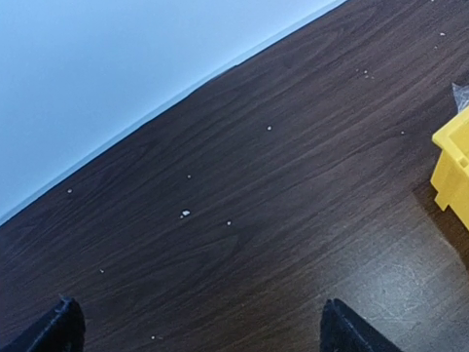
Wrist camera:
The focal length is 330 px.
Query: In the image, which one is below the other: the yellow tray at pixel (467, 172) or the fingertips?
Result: The fingertips
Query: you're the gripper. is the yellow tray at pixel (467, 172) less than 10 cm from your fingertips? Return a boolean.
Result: False
